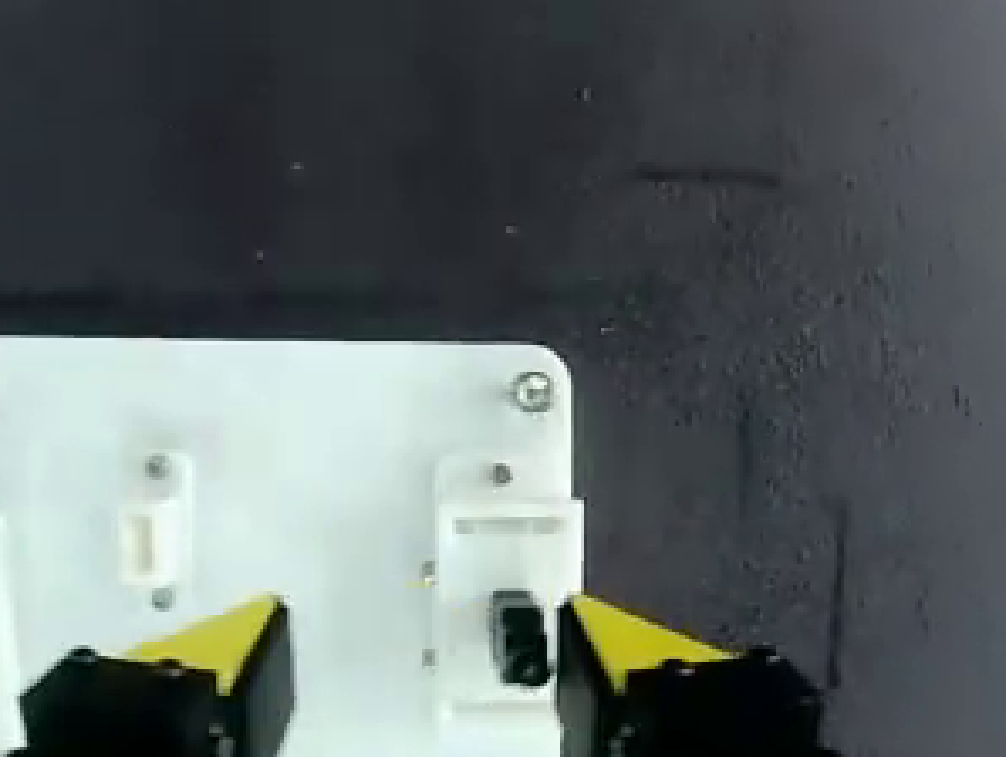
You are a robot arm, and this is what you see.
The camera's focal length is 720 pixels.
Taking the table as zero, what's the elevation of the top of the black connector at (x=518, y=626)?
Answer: 2.2 inches
